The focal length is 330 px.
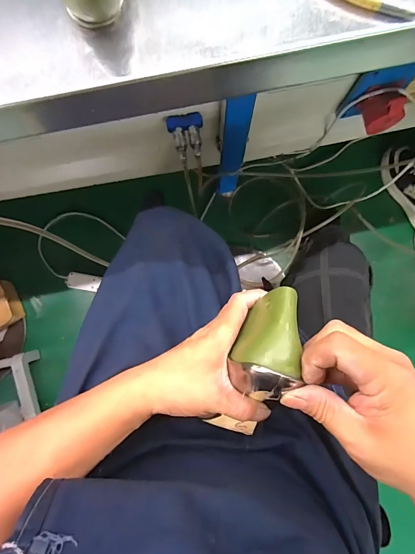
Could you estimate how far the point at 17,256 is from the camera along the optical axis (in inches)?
47.54

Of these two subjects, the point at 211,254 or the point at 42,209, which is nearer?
the point at 211,254

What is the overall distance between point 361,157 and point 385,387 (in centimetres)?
100.0

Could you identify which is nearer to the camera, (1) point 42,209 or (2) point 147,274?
(2) point 147,274

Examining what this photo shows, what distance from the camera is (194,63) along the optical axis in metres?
0.28

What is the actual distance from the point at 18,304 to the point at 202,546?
960 millimetres

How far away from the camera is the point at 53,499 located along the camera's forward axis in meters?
0.20

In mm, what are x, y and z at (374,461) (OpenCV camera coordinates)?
(111, 123, 219)

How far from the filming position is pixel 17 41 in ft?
0.94

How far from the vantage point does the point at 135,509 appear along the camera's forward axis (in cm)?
20.2

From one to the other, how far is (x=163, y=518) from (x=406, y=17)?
43.2 centimetres

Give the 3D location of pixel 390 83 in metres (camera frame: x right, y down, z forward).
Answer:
(0.335, -0.353, 0.600)

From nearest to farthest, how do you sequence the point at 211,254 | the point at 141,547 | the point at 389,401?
the point at 141,547 < the point at 389,401 < the point at 211,254

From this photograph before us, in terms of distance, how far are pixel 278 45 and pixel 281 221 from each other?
643 millimetres

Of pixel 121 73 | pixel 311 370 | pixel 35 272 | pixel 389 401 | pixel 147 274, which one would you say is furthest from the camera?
pixel 35 272

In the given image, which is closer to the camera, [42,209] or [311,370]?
[311,370]

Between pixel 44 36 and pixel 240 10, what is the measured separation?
0.17 metres

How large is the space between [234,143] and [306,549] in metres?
0.66

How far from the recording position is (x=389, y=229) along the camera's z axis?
101.4cm

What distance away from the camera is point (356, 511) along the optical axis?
0.35 metres

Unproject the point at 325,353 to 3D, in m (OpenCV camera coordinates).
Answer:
(0.081, 0.052, 0.225)

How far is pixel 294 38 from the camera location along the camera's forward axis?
0.928 ft

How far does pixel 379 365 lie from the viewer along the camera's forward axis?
0.21 meters
